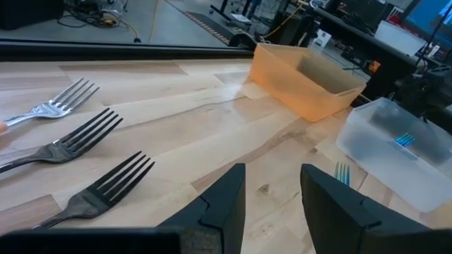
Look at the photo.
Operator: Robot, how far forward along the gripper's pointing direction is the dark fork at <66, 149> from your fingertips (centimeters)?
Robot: 10.0 cm
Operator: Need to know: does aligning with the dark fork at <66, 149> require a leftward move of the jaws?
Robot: yes
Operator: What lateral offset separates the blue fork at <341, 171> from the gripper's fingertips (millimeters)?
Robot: right 122 mm
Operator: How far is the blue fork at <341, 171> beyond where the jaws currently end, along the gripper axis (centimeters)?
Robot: 23.8 cm
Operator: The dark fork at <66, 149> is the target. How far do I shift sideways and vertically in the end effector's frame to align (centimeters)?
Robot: left 16.6 cm / down 3.5 cm
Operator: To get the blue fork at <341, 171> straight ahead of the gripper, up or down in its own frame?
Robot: down
